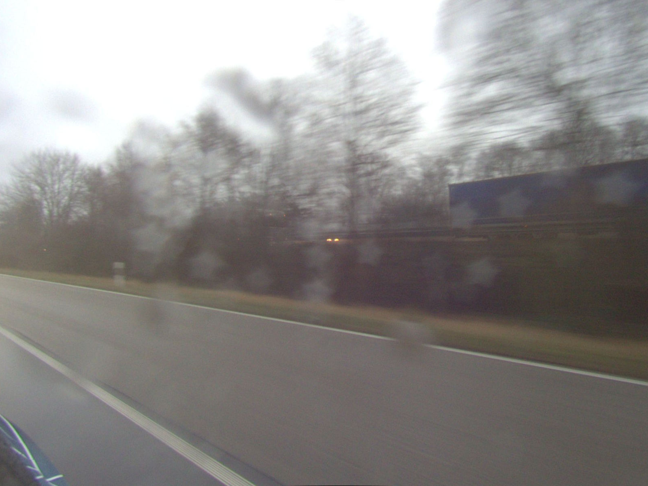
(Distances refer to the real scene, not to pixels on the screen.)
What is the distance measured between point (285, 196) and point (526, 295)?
36.3ft

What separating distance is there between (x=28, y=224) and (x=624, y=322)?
4998 centimetres

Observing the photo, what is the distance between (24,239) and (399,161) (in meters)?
38.7

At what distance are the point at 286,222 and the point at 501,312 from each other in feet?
27.4

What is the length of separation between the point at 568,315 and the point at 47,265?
3610 centimetres

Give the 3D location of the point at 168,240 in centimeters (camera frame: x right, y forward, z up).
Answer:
(-826, 2197, 12)

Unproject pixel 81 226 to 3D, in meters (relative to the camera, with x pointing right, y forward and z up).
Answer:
(-20.28, 34.78, 1.34)

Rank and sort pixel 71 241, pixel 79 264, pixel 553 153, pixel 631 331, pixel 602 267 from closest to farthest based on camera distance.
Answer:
pixel 602 267
pixel 631 331
pixel 553 153
pixel 79 264
pixel 71 241

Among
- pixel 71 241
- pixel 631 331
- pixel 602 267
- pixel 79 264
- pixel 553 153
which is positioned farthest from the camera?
pixel 71 241

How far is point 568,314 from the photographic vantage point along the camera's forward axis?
27.9ft

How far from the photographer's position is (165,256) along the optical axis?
21290 mm

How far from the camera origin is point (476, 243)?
11100 millimetres

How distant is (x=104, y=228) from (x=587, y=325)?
28442mm

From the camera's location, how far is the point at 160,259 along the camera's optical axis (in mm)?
21775

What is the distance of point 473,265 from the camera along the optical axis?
1053cm

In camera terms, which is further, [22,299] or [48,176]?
[48,176]

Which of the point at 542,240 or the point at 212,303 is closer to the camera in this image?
the point at 542,240

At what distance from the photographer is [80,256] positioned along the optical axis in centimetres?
3009

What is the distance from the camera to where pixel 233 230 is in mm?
19010

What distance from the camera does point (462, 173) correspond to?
39.4 ft

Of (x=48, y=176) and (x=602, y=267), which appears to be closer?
(x=602, y=267)

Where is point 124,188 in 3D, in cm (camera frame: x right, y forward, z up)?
(-1256, 2610, 331)

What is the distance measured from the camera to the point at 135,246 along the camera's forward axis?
24.8 m
